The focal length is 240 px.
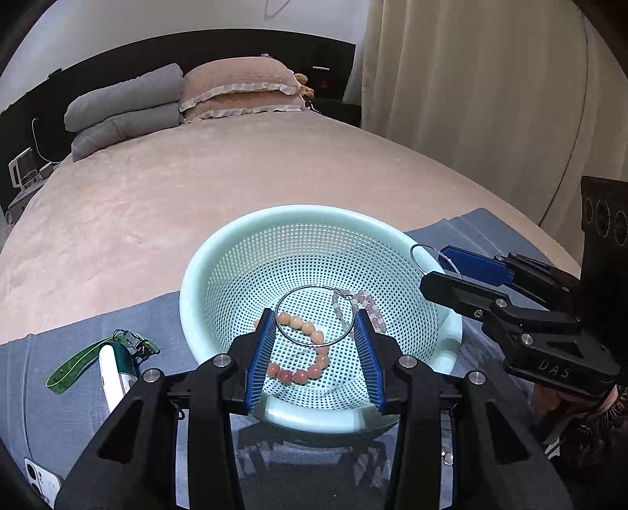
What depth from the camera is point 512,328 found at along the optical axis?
80 mm

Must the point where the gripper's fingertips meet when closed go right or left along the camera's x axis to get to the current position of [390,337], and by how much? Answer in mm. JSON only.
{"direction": "right", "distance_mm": 33}

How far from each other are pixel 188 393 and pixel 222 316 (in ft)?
0.405

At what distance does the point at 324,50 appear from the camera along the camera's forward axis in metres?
1.322

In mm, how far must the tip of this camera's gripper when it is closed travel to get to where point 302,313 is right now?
103

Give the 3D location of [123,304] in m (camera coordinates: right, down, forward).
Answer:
(-0.209, 0.055, 0.203)

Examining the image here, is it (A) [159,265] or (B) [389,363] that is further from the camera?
(A) [159,265]

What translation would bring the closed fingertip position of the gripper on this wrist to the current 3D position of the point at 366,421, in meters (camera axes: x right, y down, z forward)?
(0.026, 0.046, -0.035)

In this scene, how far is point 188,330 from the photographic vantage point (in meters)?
0.121

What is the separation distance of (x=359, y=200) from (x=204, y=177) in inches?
12.25

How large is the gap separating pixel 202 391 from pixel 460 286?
0.129 m

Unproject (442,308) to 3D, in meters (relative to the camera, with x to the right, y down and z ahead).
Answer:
(0.100, 0.041, 0.165)

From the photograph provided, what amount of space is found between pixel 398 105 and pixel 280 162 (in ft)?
3.856

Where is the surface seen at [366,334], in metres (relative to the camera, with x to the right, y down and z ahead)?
(0.023, 0.034, 0.099)

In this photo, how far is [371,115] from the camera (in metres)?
1.425

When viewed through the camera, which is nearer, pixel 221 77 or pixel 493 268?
pixel 493 268

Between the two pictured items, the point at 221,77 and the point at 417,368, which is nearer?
the point at 417,368

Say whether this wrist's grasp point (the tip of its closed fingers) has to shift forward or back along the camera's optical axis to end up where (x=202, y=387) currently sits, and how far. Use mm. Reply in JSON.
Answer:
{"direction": "back", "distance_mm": 68}

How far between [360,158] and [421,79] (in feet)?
3.305

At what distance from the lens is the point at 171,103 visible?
2.744 feet

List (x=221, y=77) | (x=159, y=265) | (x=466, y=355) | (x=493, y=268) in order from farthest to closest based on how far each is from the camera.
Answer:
(x=221, y=77) > (x=159, y=265) > (x=466, y=355) > (x=493, y=268)

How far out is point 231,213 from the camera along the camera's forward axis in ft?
1.141

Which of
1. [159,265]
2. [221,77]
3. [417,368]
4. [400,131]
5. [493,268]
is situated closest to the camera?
[417,368]

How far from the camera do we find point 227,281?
0.200 meters

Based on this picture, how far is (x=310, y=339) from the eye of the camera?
20.8 centimetres

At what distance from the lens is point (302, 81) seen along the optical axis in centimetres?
136.8

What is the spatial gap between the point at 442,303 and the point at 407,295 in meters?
0.094
